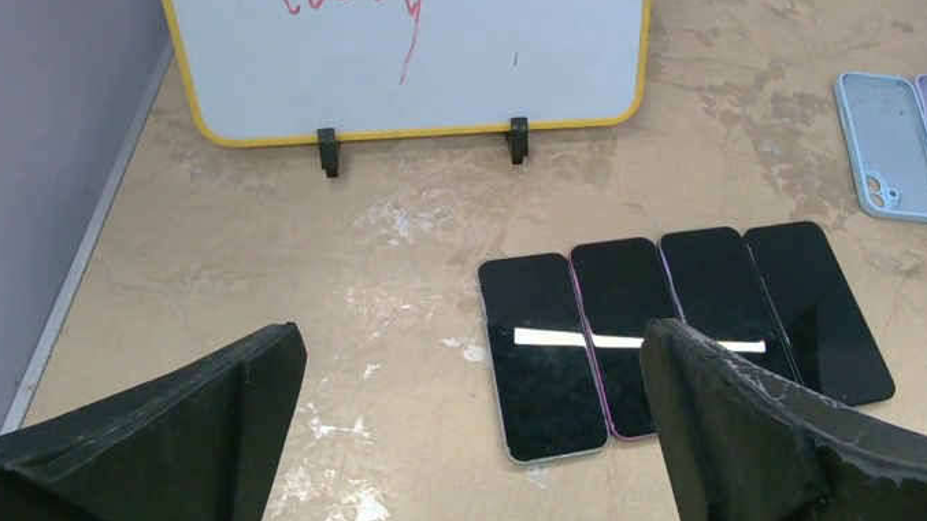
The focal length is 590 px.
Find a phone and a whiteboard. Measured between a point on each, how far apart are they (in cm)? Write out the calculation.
Phone: at (542, 370), depth ≈ 40.9 cm
Whiteboard: at (378, 18), depth ≈ 42.2 cm
Gap across the image ≈ 27.6 cm
Depth gap = 42.2 − 40.9 = 1.3 cm
Total distance = √(gap across the image² + depth gap²) = √(27.6² + 1.3²) = 27.6 cm
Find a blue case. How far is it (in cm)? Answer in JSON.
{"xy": [897, 172], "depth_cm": 51.2}
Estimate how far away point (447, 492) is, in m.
0.38
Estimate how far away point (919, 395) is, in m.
0.43
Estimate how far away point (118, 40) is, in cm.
48.9
